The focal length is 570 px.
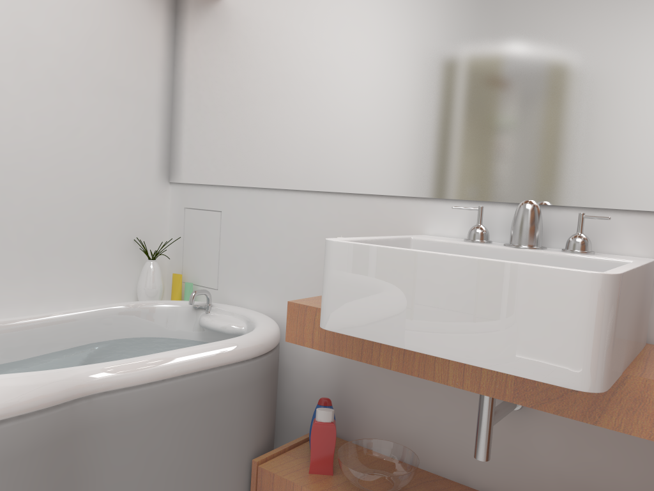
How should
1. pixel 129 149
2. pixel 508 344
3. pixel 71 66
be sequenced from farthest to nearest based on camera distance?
pixel 129 149
pixel 71 66
pixel 508 344

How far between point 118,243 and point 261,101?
849mm

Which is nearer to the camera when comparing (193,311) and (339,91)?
(339,91)

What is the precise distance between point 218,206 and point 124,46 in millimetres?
749

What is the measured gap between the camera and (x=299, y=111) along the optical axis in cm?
209

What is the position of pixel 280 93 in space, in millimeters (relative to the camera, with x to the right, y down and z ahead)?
(-175, -575, 2138)

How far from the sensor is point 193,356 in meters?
1.60

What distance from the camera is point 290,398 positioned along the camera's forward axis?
2170mm

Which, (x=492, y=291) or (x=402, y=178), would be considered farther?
(x=402, y=178)

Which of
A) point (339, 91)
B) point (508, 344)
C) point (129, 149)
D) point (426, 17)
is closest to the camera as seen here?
point (508, 344)

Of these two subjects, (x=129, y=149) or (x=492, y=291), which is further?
(x=129, y=149)

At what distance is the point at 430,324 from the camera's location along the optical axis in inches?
47.2

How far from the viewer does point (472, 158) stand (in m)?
1.69

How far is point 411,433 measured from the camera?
186 cm

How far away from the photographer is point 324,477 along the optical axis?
5.70ft

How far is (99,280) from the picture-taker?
91.6 inches

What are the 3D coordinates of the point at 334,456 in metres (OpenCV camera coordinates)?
(0.03, 0.70, 1.88)

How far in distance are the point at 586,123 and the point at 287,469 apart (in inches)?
52.5

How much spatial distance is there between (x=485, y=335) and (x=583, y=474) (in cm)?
72

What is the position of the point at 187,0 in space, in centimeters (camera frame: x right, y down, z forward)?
(-60, -105, 244)

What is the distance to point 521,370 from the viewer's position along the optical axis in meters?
1.09

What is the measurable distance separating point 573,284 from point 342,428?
122 centimetres

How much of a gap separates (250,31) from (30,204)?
1054 mm
